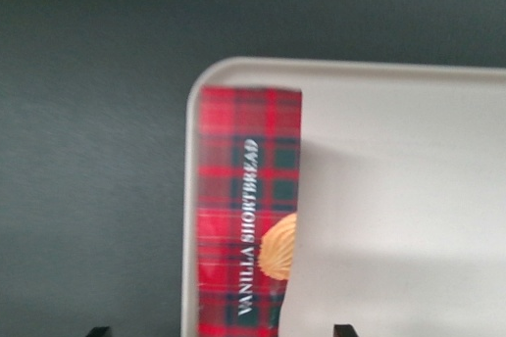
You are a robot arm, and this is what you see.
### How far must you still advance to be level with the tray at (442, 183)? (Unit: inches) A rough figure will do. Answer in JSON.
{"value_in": 4}

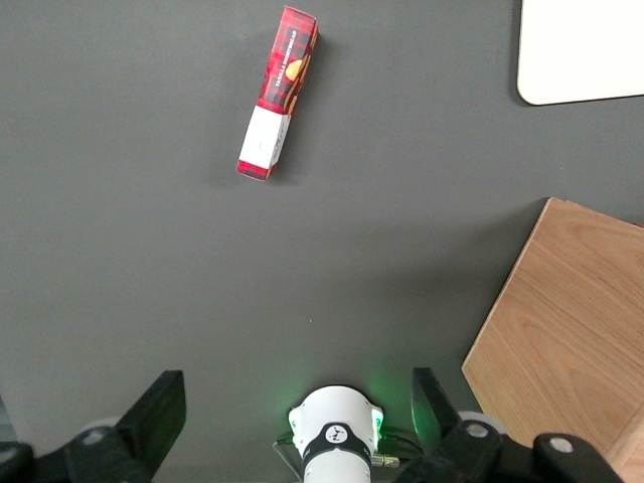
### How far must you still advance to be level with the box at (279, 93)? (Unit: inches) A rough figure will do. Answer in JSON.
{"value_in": 14}

